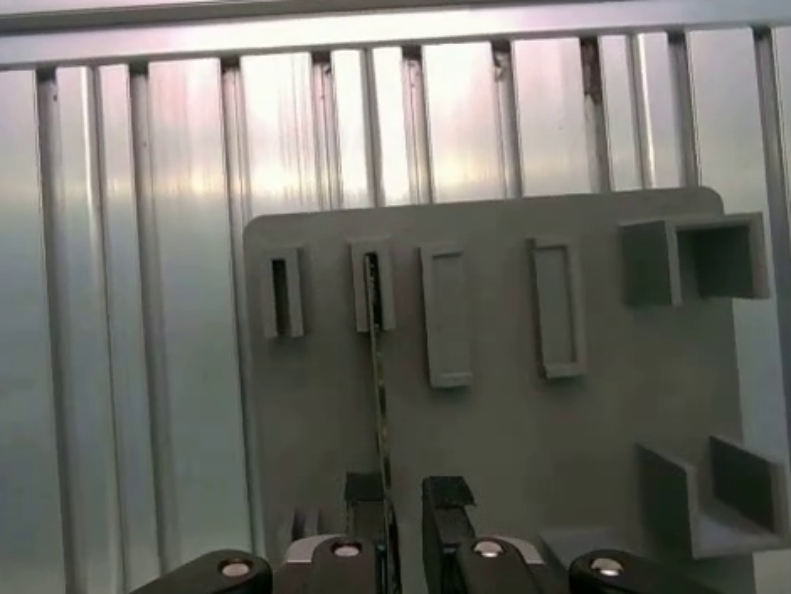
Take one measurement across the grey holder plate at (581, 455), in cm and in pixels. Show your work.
True span ≈ 20.4 cm
Edge pixels: (258, 420), (736, 390)
Span in pixels = √((736 - 258)² + (420 - 390)²) = 479 px
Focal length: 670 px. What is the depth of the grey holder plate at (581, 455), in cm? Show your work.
Distance = focal length × true span / span in pixels = 670 × 20.4 / 479 = 28.5 cm
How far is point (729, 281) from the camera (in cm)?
26.3
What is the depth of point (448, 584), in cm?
11.5
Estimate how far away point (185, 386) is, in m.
0.284
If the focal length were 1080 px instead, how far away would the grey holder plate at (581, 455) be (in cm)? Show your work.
Distance = focal length × true span / span in pixels = 1080 × 20.4 / 479 = 46.0 cm
